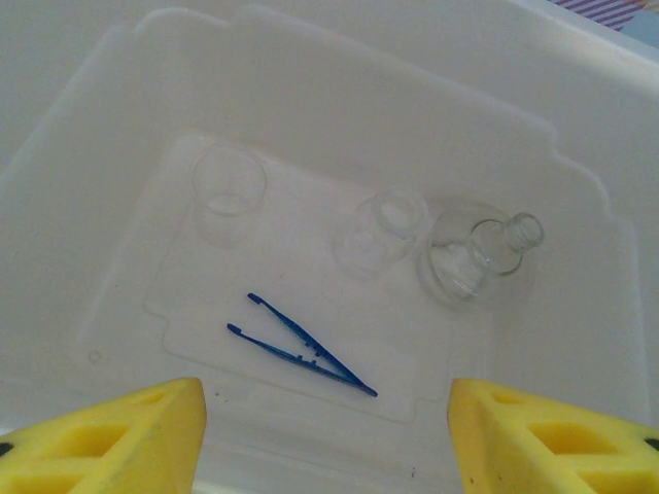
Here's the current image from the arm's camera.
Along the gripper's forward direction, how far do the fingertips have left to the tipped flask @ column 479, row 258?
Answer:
approximately 18.6 cm
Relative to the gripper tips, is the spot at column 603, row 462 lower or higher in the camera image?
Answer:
lower
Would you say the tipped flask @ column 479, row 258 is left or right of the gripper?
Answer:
right
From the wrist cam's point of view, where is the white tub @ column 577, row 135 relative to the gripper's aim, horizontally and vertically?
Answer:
14.3 cm right, then 3.0 cm up
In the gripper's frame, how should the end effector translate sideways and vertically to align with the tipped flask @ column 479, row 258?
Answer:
11.0 cm right, then 6.0 cm down
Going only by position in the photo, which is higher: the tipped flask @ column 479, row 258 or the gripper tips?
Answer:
the tipped flask @ column 479, row 258
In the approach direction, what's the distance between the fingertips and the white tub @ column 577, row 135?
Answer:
approximately 16.4 cm
